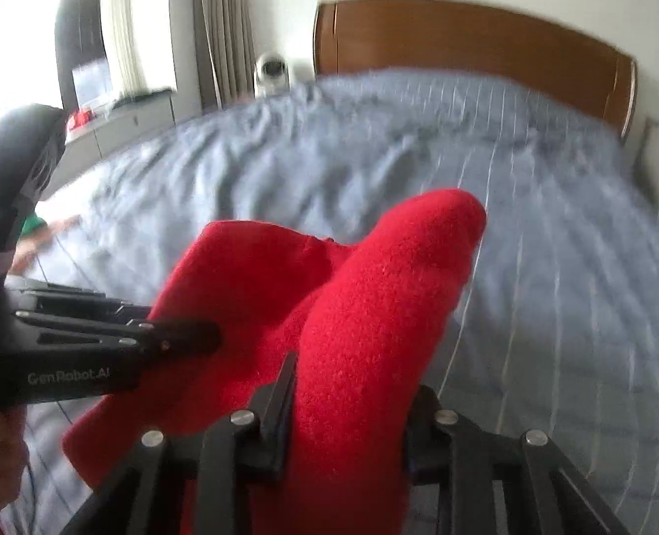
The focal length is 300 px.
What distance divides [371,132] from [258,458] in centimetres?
73.6

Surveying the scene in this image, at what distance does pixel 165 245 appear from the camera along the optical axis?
328mm

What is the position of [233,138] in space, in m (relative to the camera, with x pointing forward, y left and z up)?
(0.648, 0.229, 0.305)

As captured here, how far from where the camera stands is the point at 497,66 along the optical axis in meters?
1.07

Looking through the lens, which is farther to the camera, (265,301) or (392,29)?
(392,29)

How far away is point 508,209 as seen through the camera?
0.39 meters

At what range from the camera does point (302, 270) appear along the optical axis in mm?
183

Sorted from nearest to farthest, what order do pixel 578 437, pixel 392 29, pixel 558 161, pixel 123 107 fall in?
pixel 578 437
pixel 558 161
pixel 392 29
pixel 123 107

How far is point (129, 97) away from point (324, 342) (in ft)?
8.07

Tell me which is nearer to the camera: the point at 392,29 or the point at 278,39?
the point at 392,29

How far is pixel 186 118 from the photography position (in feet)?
6.07

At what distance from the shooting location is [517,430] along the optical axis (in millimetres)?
156

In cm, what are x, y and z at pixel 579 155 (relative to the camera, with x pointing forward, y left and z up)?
(73.6, -86.2, 40.7)

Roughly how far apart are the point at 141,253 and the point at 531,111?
1316 mm

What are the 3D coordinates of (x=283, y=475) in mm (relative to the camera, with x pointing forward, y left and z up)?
(68, 13, -56)

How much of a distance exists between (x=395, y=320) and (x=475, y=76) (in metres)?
1.49

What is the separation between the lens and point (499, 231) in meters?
0.34

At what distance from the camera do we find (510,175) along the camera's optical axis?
1.669ft

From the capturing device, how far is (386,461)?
71 millimetres

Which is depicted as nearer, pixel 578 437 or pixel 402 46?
pixel 578 437

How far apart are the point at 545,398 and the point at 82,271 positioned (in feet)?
1.64

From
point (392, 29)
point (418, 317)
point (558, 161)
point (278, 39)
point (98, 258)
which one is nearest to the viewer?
point (418, 317)

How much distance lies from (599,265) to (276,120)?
2.688 ft
